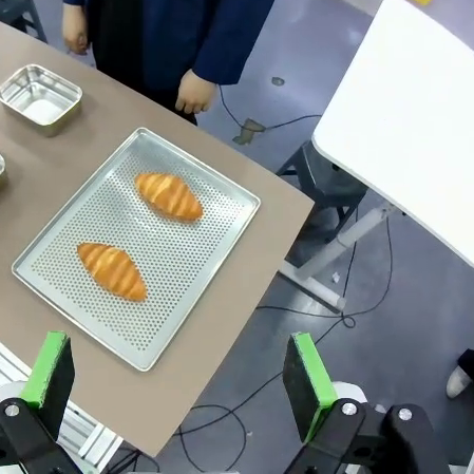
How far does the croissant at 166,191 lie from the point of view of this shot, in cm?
70.0 cm
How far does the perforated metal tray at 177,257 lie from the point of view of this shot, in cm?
70.3 cm
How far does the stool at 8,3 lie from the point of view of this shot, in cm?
167.8 cm
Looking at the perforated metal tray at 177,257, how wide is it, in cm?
30.7 cm
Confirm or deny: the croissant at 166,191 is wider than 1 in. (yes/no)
yes
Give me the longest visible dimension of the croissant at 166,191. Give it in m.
0.126 m
